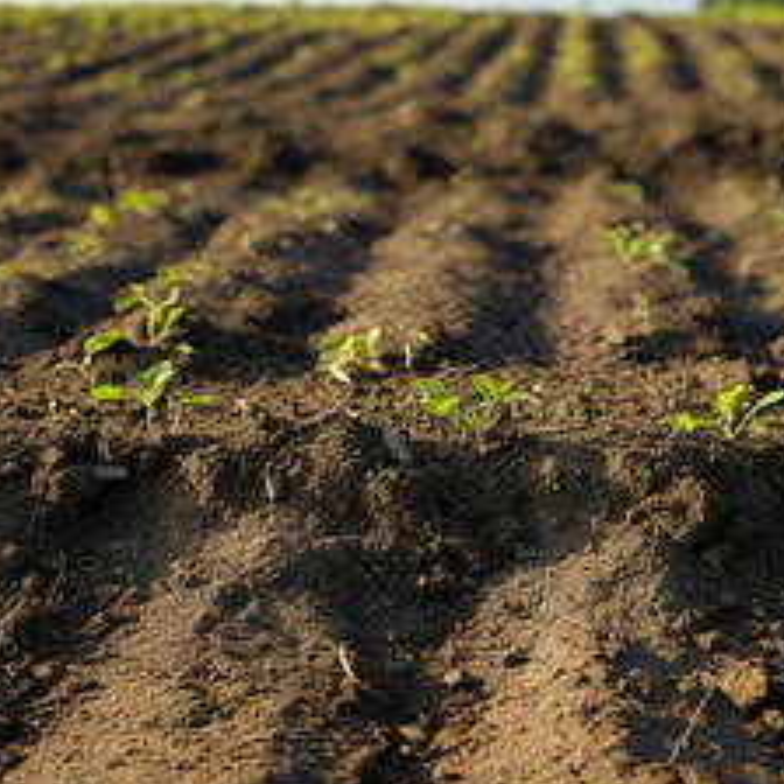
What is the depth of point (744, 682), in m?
2.332
